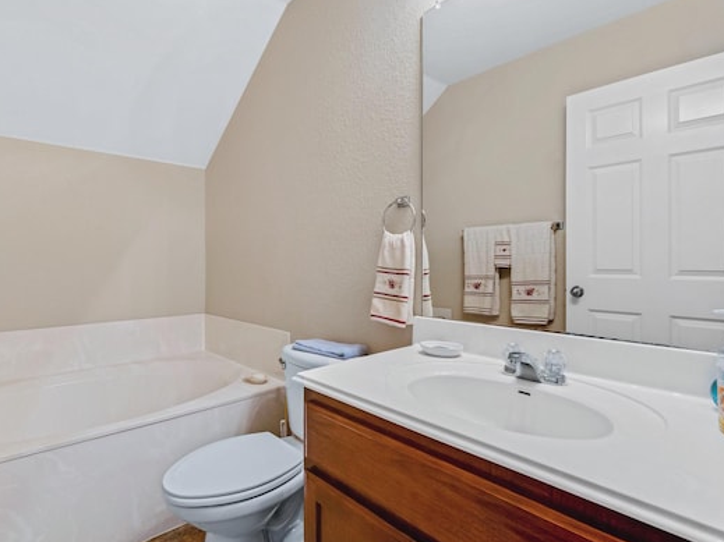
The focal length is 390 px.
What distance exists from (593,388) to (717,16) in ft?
2.86

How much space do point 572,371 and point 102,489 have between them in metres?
1.75

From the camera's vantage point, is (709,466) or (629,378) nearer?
(709,466)

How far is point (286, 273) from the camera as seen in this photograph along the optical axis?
2061 mm

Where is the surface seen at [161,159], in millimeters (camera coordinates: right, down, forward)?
(-1372, -760, 2515)

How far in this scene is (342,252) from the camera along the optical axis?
5.77ft

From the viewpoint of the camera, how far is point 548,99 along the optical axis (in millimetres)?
1155

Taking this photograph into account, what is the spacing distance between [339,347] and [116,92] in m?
1.89

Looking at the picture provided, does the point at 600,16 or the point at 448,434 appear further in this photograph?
the point at 600,16

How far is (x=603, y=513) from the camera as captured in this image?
0.55 meters

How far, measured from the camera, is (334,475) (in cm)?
90

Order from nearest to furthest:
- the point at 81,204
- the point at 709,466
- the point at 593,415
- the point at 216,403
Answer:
the point at 709,466
the point at 593,415
the point at 216,403
the point at 81,204

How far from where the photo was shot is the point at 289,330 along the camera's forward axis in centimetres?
205

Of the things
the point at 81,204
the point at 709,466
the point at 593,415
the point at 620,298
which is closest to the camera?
the point at 709,466

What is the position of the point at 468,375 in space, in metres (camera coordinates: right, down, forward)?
(0.28, 0.28, 1.08)

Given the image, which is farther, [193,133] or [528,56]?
[193,133]

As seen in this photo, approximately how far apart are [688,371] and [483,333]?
48 cm

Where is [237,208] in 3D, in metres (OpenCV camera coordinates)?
(-0.81, -0.41, 2.44)

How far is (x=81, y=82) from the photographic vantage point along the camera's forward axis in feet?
6.28

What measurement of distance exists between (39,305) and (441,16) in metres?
2.48

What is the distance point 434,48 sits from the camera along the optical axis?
139cm

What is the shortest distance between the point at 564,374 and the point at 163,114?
8.06 ft

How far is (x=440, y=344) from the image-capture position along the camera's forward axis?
1271 mm
